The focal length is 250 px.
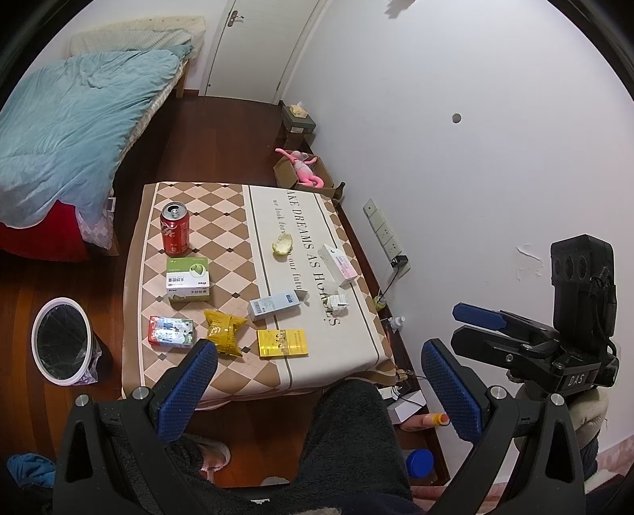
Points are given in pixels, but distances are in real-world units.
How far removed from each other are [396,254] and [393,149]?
0.512 meters

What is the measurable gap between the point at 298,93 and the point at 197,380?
8.166 ft

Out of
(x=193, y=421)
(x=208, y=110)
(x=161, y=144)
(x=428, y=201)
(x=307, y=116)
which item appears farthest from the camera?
(x=208, y=110)

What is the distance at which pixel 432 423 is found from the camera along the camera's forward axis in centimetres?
71.4

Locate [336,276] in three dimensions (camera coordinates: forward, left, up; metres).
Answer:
(0.620, -0.048, -0.048)

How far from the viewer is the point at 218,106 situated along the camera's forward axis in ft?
6.315

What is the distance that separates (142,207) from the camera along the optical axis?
52.3cm

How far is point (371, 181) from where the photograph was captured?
1221 mm

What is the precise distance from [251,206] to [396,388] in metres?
0.898

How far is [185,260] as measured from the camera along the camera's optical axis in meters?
0.427

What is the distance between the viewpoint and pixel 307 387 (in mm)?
472

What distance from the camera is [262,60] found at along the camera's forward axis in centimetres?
189.2

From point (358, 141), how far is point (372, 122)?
0.147m

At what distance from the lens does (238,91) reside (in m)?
2.114

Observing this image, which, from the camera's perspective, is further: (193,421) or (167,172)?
(167,172)

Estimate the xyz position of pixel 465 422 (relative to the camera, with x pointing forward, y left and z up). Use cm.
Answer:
(6.0, -5.2, -5.8)

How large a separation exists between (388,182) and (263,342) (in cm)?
96.5

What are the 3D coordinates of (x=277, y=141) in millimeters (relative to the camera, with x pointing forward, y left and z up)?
(1845, 323, 956)

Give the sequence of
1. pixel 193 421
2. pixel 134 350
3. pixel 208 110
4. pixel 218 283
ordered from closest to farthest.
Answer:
pixel 134 350, pixel 218 283, pixel 193 421, pixel 208 110

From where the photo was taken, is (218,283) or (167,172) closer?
(218,283)

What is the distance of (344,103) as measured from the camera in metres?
1.381

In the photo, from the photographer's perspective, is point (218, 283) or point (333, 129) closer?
point (218, 283)

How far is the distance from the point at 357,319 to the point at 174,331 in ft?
1.344
